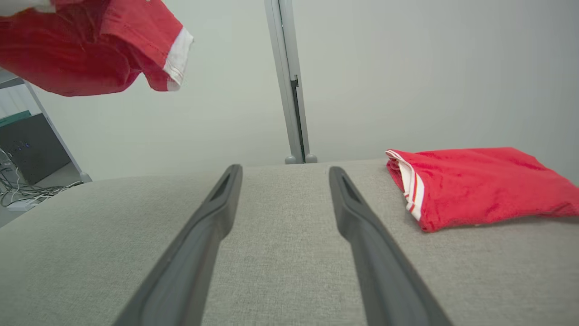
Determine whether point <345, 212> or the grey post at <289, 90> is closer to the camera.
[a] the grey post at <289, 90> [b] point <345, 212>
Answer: [b]
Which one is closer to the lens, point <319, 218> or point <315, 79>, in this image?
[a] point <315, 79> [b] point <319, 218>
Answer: [b]
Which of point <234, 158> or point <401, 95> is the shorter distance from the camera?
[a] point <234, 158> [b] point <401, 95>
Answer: [b]
